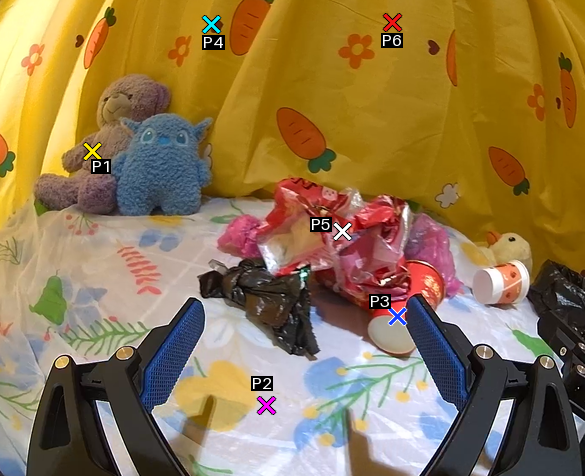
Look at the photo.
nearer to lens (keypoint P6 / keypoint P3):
Keypoint P3.
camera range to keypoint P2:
6.4 inches.
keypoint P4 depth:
14.2 inches.
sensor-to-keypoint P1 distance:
17.1 inches.
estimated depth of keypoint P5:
8.7 inches.
